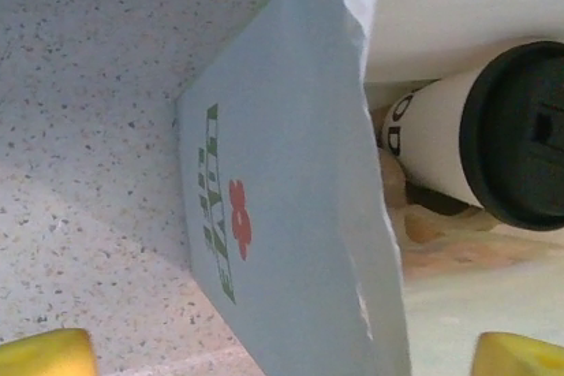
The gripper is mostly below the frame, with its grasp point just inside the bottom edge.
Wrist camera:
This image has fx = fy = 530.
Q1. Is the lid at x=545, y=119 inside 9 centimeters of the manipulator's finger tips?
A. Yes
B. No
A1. B

